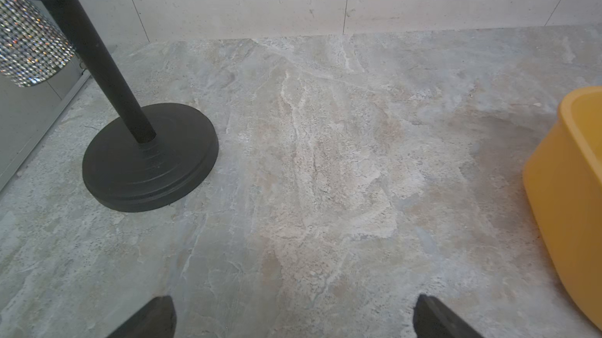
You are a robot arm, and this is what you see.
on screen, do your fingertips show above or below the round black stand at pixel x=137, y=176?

Below

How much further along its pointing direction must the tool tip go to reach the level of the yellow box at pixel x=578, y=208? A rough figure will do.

~6 cm

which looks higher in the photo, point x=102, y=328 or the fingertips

The fingertips

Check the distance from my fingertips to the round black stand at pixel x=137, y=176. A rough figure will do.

~16 cm

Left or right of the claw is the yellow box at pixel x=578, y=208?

Right

